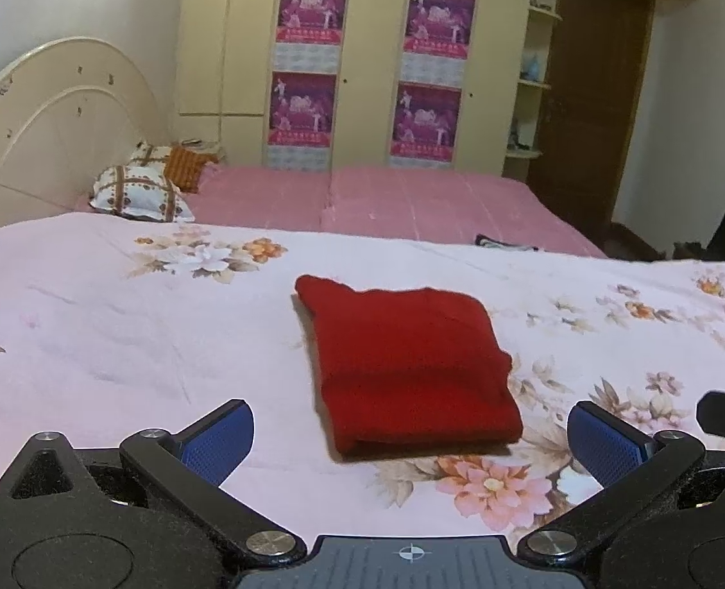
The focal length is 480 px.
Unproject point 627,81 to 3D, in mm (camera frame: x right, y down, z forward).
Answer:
(2089, -1735, 3163)

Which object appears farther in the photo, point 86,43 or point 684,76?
point 684,76

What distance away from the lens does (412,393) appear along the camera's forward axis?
1.428 ft

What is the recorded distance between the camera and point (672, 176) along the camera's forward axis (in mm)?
2971

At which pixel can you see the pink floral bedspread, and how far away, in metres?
(91, 320), 0.546 metres

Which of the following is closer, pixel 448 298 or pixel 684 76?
pixel 448 298

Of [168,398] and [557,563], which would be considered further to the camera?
[168,398]

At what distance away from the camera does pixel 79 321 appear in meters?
0.54

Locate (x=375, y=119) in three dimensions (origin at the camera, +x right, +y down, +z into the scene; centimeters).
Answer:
(6.4, -108.9, 286.5)

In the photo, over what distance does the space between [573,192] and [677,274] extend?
121.87 inches

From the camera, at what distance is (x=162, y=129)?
2.42 metres

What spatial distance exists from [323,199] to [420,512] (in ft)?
5.92

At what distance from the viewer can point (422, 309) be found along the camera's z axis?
0.58m

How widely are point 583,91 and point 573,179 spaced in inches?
29.05

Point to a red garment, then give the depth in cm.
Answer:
[408,359], 46.2 cm

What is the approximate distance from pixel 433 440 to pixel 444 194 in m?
1.74

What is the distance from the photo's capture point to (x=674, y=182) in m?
2.95

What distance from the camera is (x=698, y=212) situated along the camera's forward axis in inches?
106.69

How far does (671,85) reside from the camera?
2.85 metres
